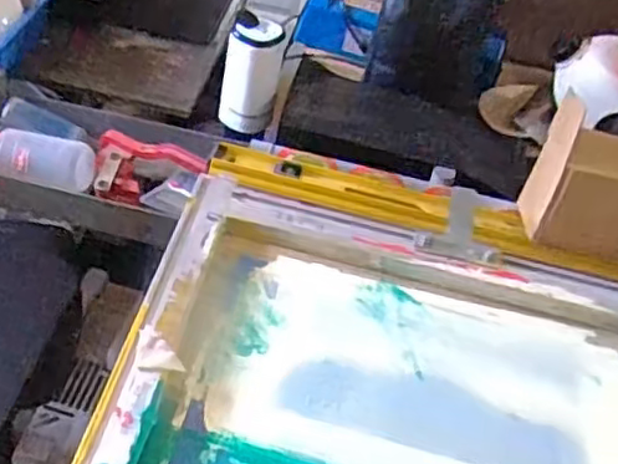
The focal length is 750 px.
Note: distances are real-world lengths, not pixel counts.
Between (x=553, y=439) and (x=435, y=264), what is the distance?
7.31 inches

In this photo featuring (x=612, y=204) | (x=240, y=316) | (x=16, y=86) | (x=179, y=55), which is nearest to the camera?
(x=240, y=316)

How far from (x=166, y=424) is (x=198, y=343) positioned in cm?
8.2

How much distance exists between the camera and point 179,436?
1.982 ft

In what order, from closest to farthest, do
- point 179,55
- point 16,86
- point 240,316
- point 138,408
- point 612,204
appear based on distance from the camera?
point 138,408
point 240,316
point 612,204
point 16,86
point 179,55

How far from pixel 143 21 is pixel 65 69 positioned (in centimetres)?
21.5

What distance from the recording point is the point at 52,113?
91.3 cm

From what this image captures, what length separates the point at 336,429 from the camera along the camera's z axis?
0.63 metres

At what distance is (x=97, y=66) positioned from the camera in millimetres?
1019

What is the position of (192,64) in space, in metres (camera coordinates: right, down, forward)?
(-0.174, -0.249, 1.108)

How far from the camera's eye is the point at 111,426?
0.57 m

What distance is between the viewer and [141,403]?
0.59 meters

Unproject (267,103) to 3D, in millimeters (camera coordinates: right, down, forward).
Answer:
(-53, -161, 952)

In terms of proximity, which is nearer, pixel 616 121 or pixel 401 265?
pixel 401 265

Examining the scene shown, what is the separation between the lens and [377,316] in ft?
2.33

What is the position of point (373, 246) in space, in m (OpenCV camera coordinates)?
(0.062, 0.015, 0.747)

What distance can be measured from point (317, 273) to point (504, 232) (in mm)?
218

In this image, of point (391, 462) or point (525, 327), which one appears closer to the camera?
point (391, 462)

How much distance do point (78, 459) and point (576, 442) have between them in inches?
16.21

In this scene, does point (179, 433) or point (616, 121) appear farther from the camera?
point (616, 121)

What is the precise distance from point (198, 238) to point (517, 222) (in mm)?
360

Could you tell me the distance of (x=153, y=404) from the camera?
0.61 m

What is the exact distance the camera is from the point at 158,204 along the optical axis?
0.86 metres
